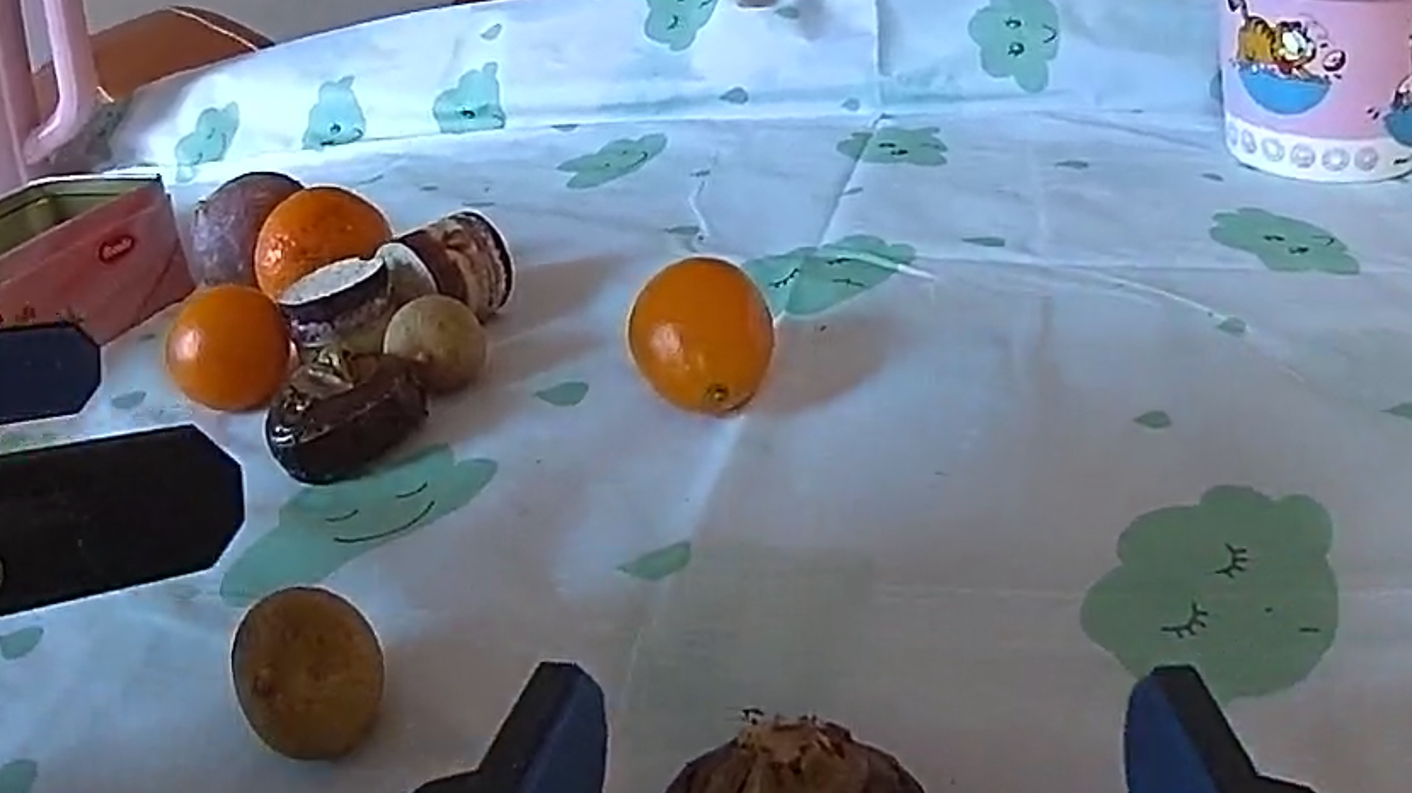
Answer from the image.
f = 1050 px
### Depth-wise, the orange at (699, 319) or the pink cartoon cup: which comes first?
The orange.

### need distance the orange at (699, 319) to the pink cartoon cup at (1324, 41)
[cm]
27.3 centimetres.

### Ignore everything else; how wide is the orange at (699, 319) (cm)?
3.5 centimetres.

